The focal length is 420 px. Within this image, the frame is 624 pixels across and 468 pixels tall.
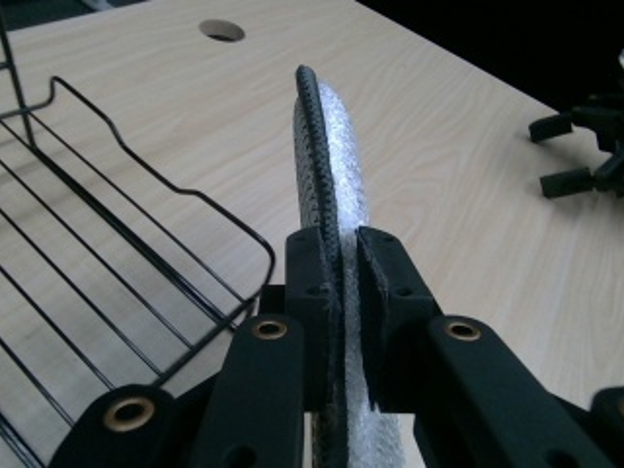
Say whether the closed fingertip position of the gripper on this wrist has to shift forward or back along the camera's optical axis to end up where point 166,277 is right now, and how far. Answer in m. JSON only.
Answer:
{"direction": "forward", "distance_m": 0.134}

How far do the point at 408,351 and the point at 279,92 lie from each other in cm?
36.3

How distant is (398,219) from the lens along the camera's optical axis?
336 mm

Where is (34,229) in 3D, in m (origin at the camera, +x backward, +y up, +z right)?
(-0.243, 0.003, -0.164)

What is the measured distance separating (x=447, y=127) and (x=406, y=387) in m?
0.41

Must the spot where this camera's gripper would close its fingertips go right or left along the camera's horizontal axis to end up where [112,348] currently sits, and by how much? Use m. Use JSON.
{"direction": "left", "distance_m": 0.110}

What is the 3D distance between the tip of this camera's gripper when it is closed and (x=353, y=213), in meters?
0.02

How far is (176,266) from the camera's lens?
253 millimetres

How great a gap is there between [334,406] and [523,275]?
294 millimetres

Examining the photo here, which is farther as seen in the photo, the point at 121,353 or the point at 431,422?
the point at 121,353

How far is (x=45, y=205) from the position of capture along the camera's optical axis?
0.25m

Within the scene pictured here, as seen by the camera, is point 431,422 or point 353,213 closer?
point 431,422

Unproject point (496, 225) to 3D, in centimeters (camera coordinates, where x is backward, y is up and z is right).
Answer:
(-36.5, 0.8, 15.7)

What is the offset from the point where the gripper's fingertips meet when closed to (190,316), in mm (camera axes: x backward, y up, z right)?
(-123, -40, -76)

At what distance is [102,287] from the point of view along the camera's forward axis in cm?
23.2

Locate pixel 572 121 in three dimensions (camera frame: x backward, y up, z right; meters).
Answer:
(-0.452, 0.119, 0.276)

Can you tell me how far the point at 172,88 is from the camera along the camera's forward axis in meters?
0.36

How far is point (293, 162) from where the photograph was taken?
34.4cm

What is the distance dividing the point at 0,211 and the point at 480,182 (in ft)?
1.24

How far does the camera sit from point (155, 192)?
28.5 centimetres

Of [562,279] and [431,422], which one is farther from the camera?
[562,279]

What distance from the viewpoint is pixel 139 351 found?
0.701 ft

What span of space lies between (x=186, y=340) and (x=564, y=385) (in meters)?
0.24

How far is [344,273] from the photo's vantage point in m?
0.10

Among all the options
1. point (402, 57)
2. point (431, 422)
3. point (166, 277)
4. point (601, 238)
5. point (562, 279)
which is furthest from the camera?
point (402, 57)

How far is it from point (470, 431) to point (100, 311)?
8.49 inches

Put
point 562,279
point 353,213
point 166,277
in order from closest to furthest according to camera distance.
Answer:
point 353,213 < point 166,277 < point 562,279
